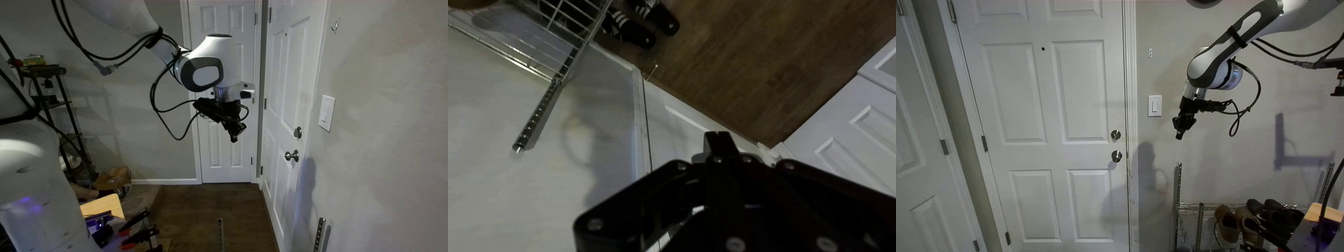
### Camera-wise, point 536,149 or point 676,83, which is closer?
point 536,149

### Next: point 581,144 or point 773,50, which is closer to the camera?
point 581,144

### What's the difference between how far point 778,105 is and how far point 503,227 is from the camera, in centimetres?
107.3

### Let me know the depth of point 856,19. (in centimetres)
119.4

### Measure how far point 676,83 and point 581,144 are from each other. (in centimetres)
82.3

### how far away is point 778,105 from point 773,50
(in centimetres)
30.4

